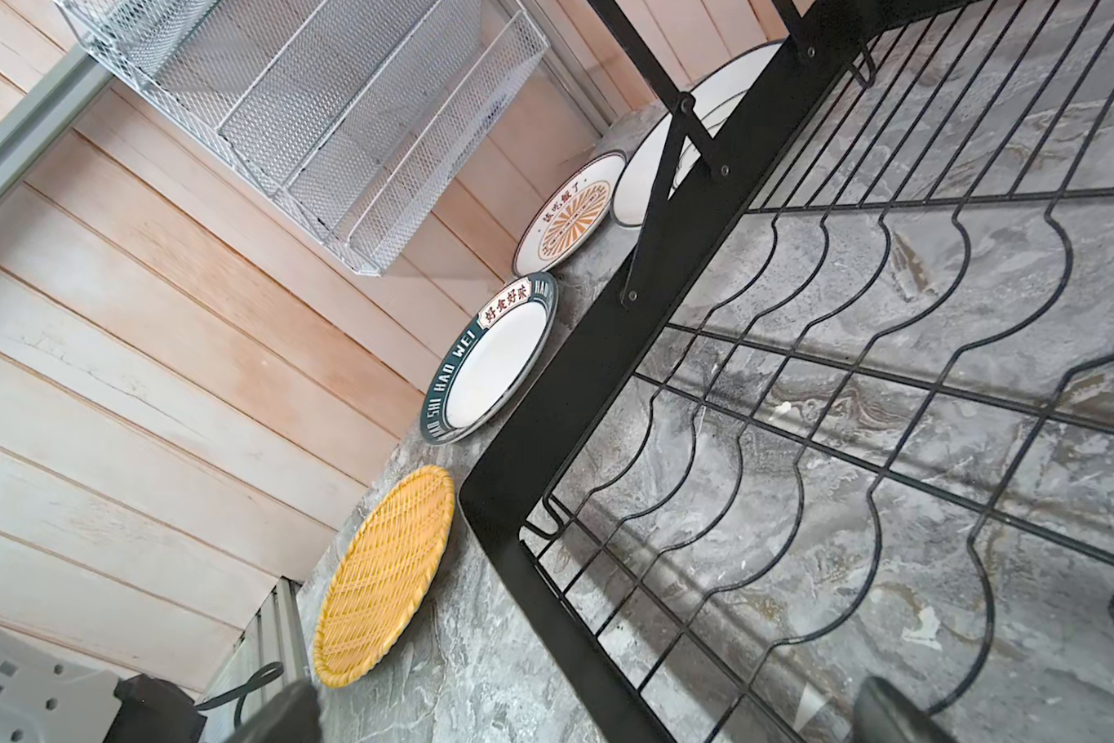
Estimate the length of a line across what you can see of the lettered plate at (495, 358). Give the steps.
True size ~ 19.8 cm
Edge pixels: (423, 437), (558, 285)
Apparent size = sqrt((558 - 423)**2 + (437 - 285)**2) = 203 px
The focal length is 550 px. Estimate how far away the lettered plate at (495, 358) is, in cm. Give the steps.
Depth = focal length * true size / apparent size = 550 * 19.8 / 203 = 53.6 cm
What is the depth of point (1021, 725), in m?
0.16
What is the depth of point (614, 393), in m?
0.35
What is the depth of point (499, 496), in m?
0.33
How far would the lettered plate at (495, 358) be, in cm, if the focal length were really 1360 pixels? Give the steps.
Depth = focal length * true size / apparent size = 1360 * 19.8 / 203 = 132.7 cm
